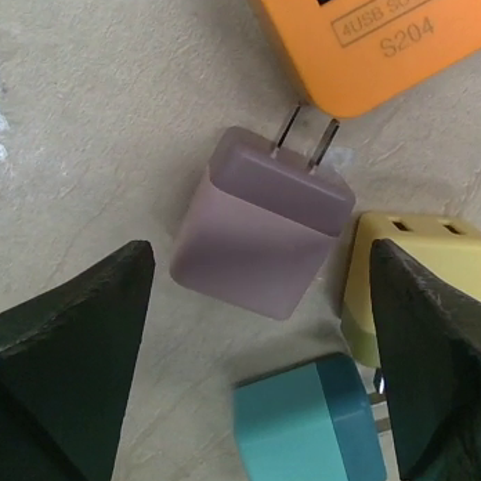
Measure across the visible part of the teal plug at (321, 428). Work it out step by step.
Real span: about 4.5 cm
Edges: (239, 452), (372, 414)
Span in pixels = sqrt((372 - 239)^2 + (452 - 414)^2) = 138 px
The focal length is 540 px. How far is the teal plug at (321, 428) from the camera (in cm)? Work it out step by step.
Depth = focal length * real span / span in pixels = 540 * 4.5 / 138 = 17.6 cm
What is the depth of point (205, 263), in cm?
15.2
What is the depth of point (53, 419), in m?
0.083
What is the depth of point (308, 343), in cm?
19.4
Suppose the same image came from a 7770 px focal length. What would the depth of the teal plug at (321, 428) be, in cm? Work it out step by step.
Depth = focal length * real span / span in pixels = 7770 * 4.5 / 138 = 253.4 cm
